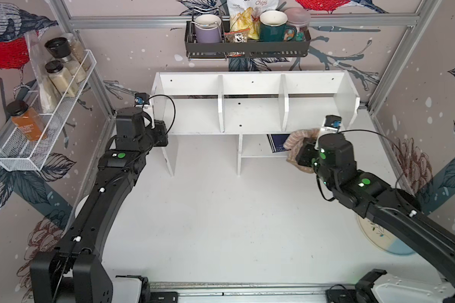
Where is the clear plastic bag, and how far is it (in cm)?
(49, 98), 71.6 cm
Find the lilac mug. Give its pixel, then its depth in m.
(208, 26), 0.805 m
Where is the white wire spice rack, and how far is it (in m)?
(23, 151), 0.698 m
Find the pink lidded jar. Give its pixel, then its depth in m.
(299, 17), 0.860 m
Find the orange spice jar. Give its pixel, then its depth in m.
(29, 123), 0.674 m
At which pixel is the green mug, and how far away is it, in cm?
(273, 26), 81.6 cm
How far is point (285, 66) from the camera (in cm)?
115.1
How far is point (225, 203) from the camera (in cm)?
96.1
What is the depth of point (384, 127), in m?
1.21
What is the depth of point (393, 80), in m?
1.13
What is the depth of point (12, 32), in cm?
73.1
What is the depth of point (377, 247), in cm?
84.0
